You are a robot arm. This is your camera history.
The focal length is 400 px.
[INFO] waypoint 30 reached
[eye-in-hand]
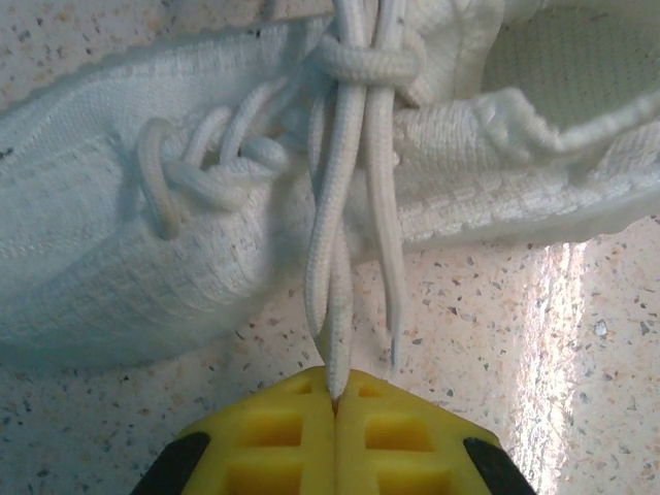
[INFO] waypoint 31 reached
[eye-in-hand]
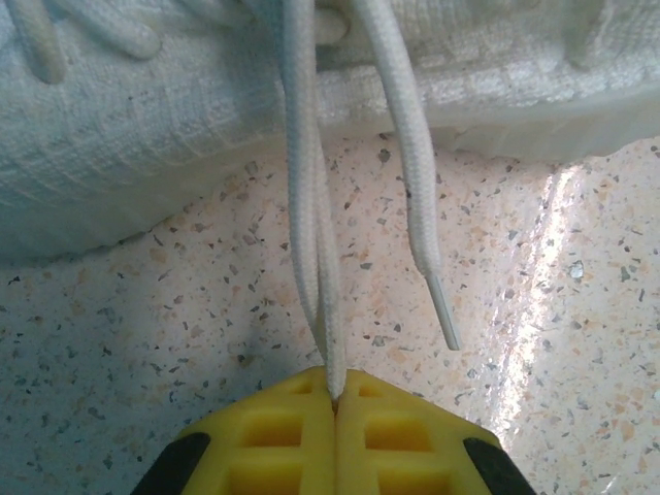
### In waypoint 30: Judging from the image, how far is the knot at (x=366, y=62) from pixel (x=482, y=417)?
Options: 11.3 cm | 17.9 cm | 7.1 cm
11.3 cm

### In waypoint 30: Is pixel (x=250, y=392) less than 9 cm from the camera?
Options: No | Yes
No

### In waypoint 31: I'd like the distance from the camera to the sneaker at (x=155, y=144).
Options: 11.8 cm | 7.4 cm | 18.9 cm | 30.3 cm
7.4 cm

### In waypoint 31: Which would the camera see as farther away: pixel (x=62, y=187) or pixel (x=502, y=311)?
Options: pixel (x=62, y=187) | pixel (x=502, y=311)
pixel (x=502, y=311)

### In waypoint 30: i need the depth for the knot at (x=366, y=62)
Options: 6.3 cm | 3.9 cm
6.3 cm

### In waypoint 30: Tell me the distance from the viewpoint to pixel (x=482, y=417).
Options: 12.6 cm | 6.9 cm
12.6 cm

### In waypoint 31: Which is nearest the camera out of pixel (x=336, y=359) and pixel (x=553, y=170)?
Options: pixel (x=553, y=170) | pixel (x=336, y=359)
pixel (x=336, y=359)

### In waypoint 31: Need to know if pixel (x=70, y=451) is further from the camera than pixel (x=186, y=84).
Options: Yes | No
Yes

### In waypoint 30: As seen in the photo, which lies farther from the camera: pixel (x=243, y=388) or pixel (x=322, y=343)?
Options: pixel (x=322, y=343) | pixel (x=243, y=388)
pixel (x=243, y=388)

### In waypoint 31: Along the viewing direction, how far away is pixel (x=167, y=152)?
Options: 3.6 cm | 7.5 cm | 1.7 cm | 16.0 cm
7.5 cm

